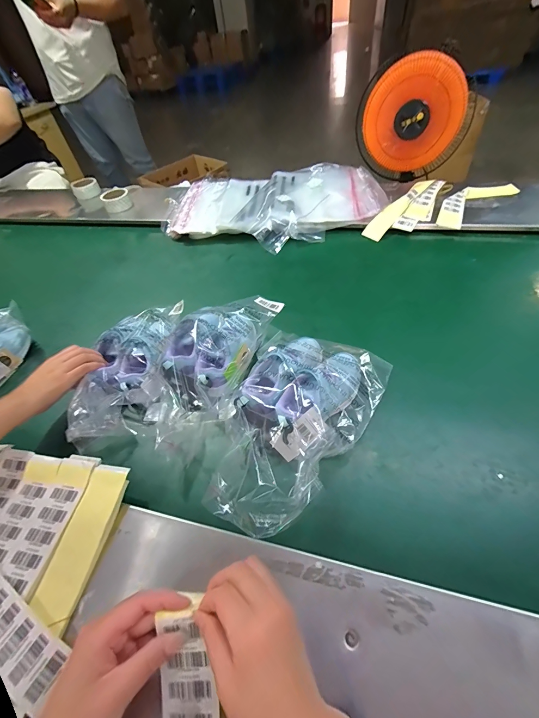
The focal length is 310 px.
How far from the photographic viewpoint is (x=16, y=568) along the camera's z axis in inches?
14.51

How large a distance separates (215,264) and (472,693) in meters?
0.857

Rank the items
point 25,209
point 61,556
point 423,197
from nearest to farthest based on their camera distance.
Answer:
point 61,556, point 423,197, point 25,209

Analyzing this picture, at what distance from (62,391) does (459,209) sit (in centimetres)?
96.0

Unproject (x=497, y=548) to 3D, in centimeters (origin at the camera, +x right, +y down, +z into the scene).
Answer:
(26.6, 22.1, 36.1)

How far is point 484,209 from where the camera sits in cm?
76.8

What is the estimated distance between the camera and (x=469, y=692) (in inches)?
11.20

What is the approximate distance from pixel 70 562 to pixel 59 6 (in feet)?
6.337

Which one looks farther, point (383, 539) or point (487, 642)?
point (383, 539)

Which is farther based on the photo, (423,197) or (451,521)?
(423,197)

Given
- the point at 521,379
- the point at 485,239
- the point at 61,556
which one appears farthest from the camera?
the point at 485,239

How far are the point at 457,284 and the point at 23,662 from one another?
0.891 meters

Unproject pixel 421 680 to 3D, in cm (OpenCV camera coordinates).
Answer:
(14.4, 30.4, 29.2)

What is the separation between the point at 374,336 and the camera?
0.602 metres

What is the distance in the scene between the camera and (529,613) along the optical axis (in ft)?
1.018

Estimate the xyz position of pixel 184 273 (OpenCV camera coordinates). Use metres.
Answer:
(-0.230, -0.231, 0.838)

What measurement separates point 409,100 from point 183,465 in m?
1.090

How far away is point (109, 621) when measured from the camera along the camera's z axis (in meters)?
0.259

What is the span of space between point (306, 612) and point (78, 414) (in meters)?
0.385

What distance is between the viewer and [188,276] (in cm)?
83.2

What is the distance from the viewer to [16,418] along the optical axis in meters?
0.466

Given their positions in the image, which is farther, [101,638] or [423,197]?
[423,197]

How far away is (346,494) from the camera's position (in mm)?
427
